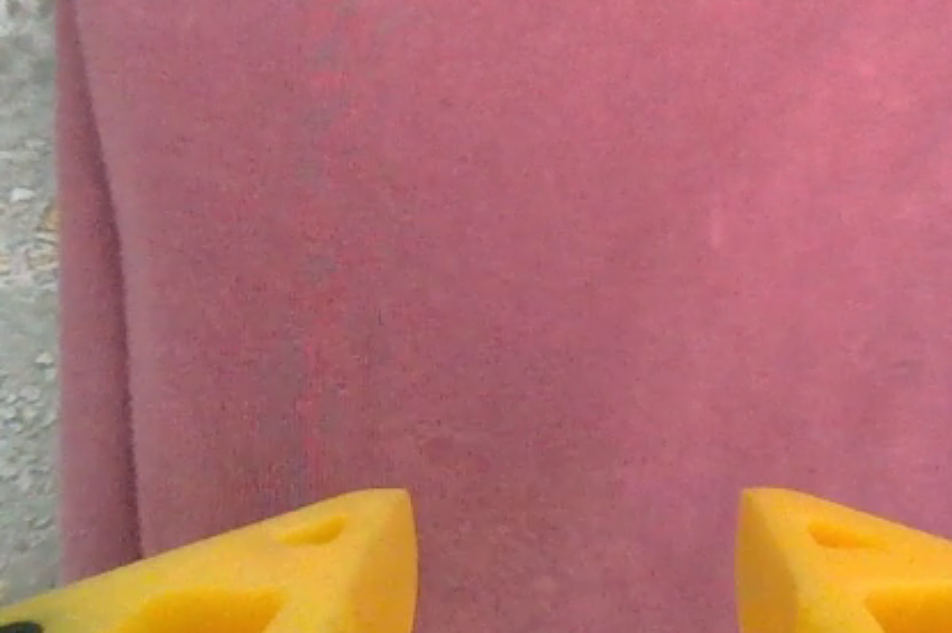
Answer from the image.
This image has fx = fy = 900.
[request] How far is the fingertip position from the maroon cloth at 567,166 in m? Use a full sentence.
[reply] The Euclidean distance from the gripper fingertips to the maroon cloth at 567,166 is 0.065 metres.
